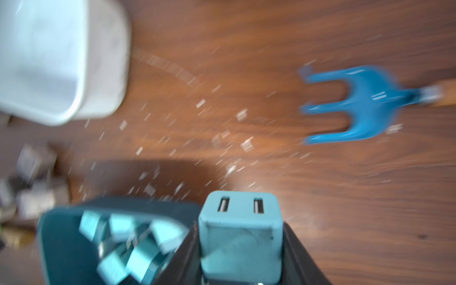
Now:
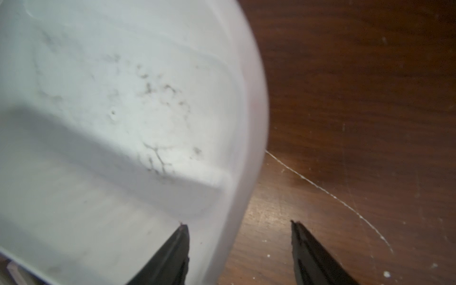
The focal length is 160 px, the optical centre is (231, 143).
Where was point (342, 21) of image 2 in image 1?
out of view
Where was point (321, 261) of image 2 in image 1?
on the gripper
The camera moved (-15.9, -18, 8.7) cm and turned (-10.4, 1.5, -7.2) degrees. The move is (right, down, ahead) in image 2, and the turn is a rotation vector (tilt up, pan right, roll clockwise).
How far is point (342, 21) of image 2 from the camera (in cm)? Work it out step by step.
In image 1: out of view, so can't triangulate
Depth by eye ≈ 8.6 cm
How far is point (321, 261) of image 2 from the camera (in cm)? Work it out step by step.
In image 1: it moves with the camera, so can't triangulate
Depth by eye ≈ 6.1 cm
